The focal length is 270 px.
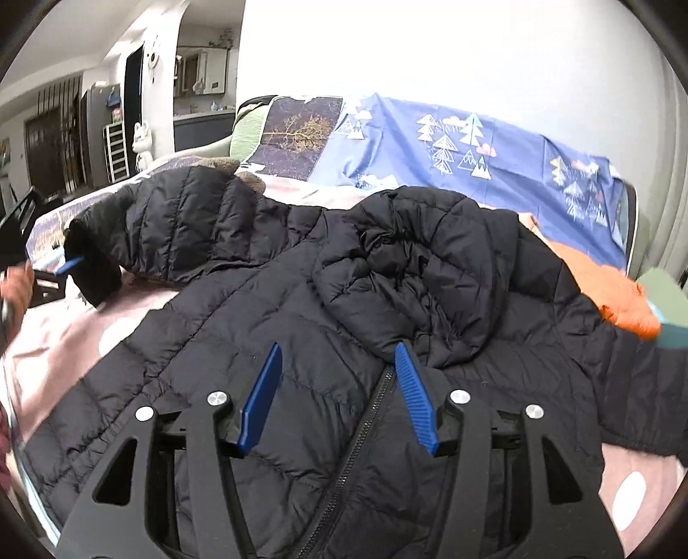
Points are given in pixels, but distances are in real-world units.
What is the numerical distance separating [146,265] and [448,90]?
1365mm

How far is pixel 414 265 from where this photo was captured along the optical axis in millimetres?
297

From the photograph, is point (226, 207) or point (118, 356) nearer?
point (118, 356)

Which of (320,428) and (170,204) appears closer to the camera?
(320,428)

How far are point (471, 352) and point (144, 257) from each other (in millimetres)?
423

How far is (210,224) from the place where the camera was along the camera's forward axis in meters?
0.325

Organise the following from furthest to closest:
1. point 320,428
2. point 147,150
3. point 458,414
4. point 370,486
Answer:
point 147,150 > point 320,428 > point 370,486 > point 458,414

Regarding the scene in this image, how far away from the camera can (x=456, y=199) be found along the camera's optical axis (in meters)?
0.280

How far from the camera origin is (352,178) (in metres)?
1.039

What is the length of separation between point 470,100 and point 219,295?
1324 millimetres

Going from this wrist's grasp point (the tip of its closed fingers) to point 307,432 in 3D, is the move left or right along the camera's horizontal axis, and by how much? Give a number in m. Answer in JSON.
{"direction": "left", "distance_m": 0.025}

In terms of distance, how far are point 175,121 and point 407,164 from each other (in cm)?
295.7

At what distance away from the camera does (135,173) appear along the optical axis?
8.304 feet

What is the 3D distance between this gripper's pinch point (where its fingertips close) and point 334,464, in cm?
9.4

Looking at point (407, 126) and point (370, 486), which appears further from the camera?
point (407, 126)

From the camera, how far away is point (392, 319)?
0.249 meters

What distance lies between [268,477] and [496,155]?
1.195 meters

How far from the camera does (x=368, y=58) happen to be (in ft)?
3.465

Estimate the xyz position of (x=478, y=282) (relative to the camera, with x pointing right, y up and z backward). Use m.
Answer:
(0.138, -0.001, -0.241)

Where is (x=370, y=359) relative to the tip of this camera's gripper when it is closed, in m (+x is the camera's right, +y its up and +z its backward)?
(0.025, -0.034, -0.103)

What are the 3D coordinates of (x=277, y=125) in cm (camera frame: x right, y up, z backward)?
(-35.5, 87.3, -127.1)

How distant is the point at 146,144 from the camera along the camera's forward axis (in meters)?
2.354

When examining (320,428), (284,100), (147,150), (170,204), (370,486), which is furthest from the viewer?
(147,150)

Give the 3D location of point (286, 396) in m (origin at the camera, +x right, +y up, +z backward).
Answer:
(-0.041, -0.088, -0.187)

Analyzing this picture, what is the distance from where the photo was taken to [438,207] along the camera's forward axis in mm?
282

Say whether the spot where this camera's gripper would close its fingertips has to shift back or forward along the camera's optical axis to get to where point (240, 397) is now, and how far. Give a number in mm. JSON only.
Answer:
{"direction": "back", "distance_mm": 51}

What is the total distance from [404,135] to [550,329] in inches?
41.14
